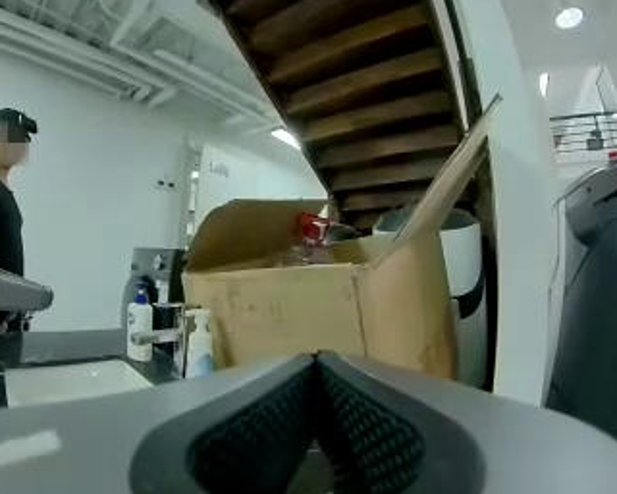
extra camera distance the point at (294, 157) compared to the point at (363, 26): 2.58 m
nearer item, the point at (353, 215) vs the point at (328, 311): the point at (328, 311)
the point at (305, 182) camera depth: 4.17 m
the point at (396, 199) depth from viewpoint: 2.41 m
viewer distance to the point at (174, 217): 2.78 m
